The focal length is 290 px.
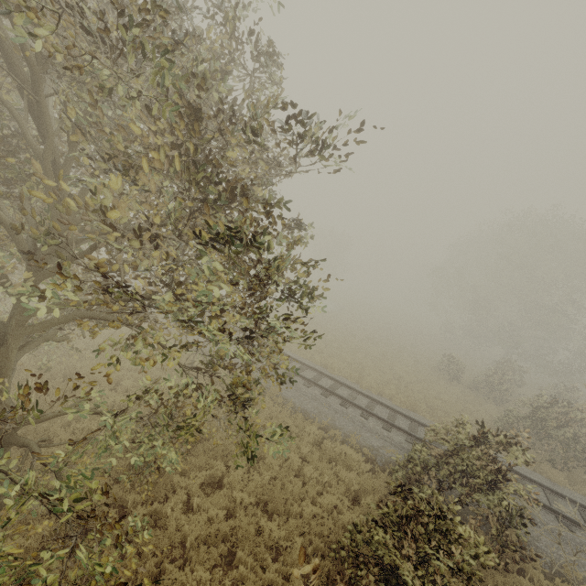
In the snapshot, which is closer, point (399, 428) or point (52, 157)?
point (52, 157)

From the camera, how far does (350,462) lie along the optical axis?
10.1m

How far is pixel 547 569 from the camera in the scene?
8477 millimetres

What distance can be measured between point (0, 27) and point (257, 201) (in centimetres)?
405

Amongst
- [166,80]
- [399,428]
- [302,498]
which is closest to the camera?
[166,80]

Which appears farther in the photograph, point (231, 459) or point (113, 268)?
point (231, 459)

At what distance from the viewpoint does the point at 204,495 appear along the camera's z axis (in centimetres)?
770

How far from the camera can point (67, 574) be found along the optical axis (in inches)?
206

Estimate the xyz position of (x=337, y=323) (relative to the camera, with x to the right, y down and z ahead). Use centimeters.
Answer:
(451, 312, 2977)

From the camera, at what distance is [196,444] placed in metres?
9.43

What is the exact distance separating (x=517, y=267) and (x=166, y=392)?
31.8 m

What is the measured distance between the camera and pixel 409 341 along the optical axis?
32.6 m

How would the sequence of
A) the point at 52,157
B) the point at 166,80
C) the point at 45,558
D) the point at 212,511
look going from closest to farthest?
the point at 166,80
the point at 45,558
the point at 52,157
the point at 212,511

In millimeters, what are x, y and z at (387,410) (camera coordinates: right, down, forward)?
(4594, 5703, 14203)

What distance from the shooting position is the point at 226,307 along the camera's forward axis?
3592 millimetres

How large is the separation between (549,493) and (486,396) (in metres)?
11.4

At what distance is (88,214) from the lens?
3814mm

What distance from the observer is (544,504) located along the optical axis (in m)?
10.3

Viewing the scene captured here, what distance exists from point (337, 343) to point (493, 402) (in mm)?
11587

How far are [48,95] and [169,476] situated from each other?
27.7 feet

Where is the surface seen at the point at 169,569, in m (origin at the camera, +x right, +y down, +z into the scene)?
(-2.41, 5.42, 5.74)

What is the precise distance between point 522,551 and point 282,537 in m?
6.33

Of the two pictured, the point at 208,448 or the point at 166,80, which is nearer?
the point at 166,80
